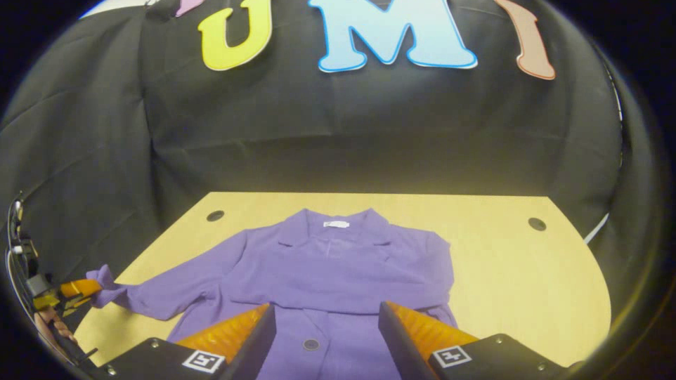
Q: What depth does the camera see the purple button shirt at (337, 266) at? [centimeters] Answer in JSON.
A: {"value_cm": 35.2}
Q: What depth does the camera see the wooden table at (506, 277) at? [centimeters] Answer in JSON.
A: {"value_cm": 25.6}
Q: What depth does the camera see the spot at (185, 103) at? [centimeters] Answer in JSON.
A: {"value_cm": 58.3}
